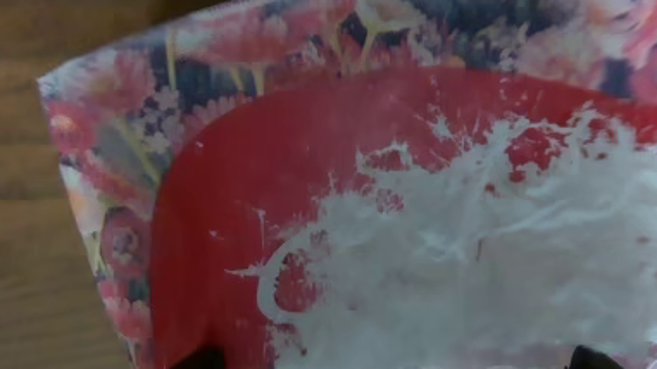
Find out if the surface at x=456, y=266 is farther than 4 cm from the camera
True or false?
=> true
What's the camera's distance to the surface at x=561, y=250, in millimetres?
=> About 86 mm from the camera.
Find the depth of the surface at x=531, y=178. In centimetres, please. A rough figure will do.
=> I'd say 9 cm.
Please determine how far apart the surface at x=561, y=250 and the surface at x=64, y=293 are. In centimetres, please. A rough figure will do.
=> Best guess: 13 cm.
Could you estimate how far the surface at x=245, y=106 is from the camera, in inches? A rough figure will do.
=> Looks like 4 in.
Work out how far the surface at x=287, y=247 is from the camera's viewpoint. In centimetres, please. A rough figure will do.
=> Its depth is about 9 cm.
